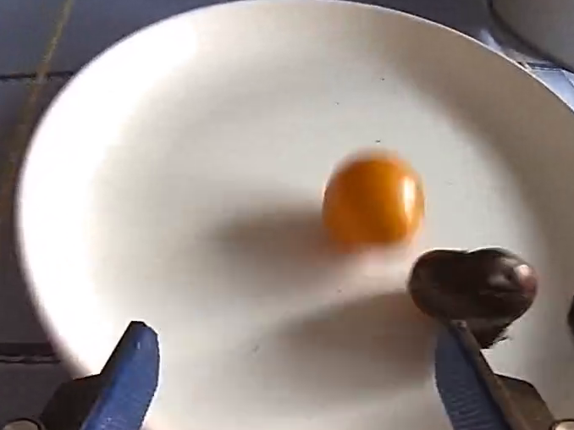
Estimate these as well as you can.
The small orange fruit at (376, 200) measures 4 centimeters across.
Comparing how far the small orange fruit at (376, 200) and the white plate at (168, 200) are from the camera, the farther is the white plate.
